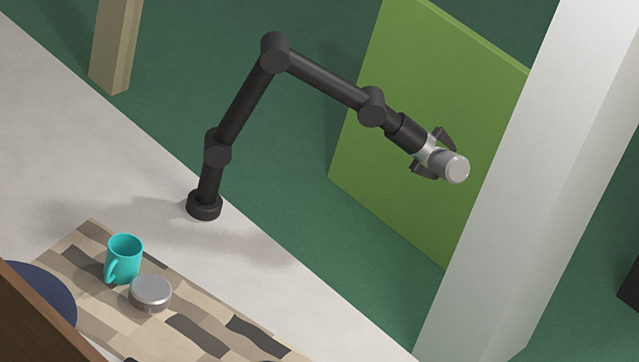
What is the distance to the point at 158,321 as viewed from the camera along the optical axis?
8.225 feet

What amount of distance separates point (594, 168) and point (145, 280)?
1.365m

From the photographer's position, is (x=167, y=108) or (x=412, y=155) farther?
(x=167, y=108)

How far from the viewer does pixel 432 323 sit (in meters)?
3.726

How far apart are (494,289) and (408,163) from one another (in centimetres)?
71.5

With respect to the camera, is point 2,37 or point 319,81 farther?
point 2,37

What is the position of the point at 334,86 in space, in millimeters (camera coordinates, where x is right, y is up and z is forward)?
(31, 189, 2543)

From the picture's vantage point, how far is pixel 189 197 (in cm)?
275.3

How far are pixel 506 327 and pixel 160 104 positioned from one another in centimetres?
153.2

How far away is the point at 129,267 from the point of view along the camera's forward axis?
8.299 ft

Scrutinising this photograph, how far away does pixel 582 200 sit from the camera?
3.457m

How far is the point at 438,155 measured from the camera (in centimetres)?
270.5

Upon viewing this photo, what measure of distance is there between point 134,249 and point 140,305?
13.3 cm

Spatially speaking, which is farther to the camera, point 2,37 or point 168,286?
point 2,37

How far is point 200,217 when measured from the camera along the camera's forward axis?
2.746 m

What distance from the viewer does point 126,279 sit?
8.367 ft

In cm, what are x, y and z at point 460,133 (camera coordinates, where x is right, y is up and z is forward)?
(43.4, 14.7, 390.4)
